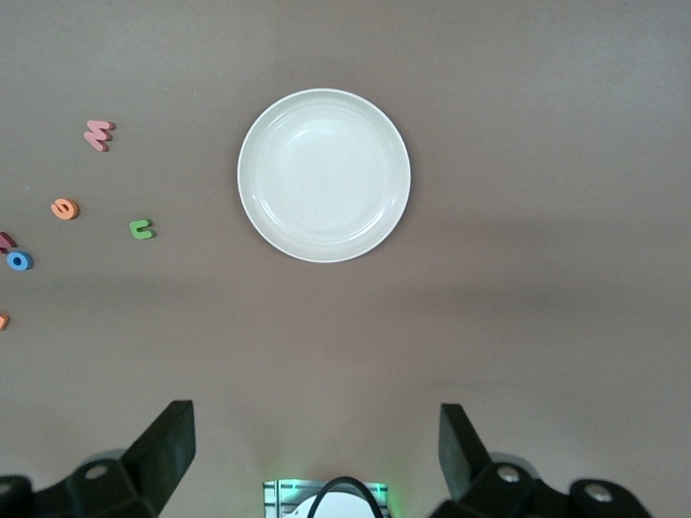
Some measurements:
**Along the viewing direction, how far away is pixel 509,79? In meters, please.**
about 0.469 m

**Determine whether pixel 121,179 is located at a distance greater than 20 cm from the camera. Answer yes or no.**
yes

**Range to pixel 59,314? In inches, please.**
about 22.1 in

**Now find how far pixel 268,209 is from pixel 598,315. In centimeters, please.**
about 46.1 cm

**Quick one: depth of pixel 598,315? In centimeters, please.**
about 56.3 cm

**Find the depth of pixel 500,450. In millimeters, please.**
about 638 mm

